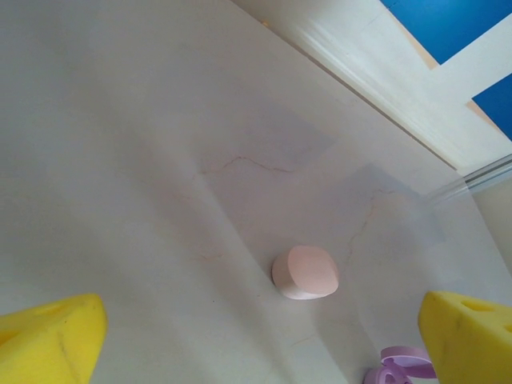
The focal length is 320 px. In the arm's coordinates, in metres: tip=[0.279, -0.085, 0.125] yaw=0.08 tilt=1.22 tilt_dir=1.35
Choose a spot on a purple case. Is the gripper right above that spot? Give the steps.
Purple case: at (398, 366)
Going straight down, the gripper lands at: (127, 363)
Error right in the image ≈ 0.223 m
Error up in the image ≈ 0.017 m
Image right, in the arm's axes = (cos(yaw), sin(yaw)) = (cos(0.08), sin(0.08)) = (0.997, 0.080)
Image up, in the arm's axes = (-sin(yaw), cos(yaw)) = (-0.080, 0.997)
Move = error right × image right + error up × image up = 0.223 × (0.997, 0.080) + 0.017 × (-0.080, 0.997) = (0.221, 0.035) m
Goal = tip + move = (0.279, -0.085) + (0.221, 0.035) = (0.500, -0.050) m
Length of the move = √(0.221² + 0.035²) = 0.224 m
Lined up (within 0.02 m)? 0.224 ≥ 0.02, so no
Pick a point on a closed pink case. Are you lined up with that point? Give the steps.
Closed pink case: at (306, 273)
Going straight down, the gripper lands at: (127, 363)
Error right in the image ≈ 0.112 m
Error up in the image ≈ 0.070 m
Image right, in the arm's axes = (cos(yaw), sin(yaw)) = (cos(0.08), sin(0.08)) = (0.997, 0.080)
Image up, in the arm's axes = (-sin(yaw), cos(yaw)) = (-0.080, 0.997)
Move = error right × image right + error up × image up = 0.112 × (0.997, 0.080) + 0.070 × (-0.080, 0.997) = (0.106, 0.079) m
Goal = tip + move = (0.279, -0.085) + (0.106, 0.079) = (0.385, -0.006) m
Length of the move = √(0.106² + 0.079²) = 0.132 m
Lined up (within 0.02 m)? 0.132 ≥ 0.02, so no
